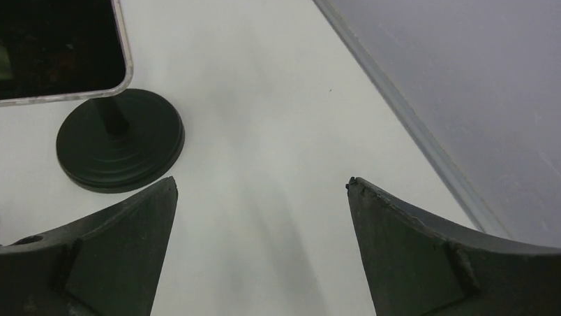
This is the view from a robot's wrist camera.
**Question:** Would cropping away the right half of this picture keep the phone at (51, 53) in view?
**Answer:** yes

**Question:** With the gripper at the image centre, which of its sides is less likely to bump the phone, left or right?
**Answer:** right

